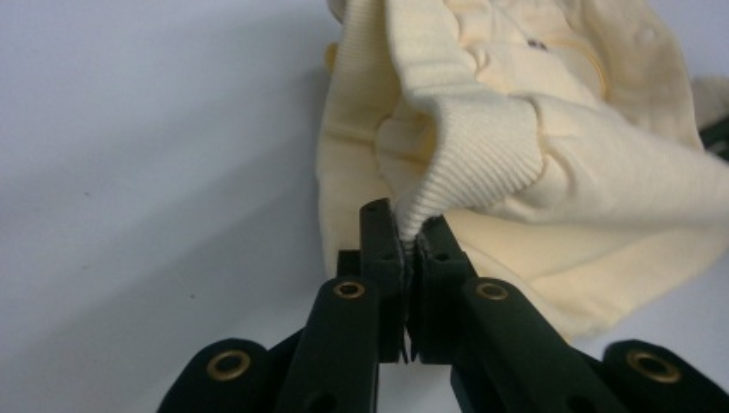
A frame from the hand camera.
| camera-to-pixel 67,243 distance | 13.3 centimetres |
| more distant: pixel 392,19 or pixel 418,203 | pixel 392,19 |
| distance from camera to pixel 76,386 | 12.0 centimetres |
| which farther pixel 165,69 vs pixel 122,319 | pixel 165,69 |
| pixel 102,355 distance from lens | 12.5 centimetres |
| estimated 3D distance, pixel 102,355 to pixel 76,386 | 1.1 centimetres |
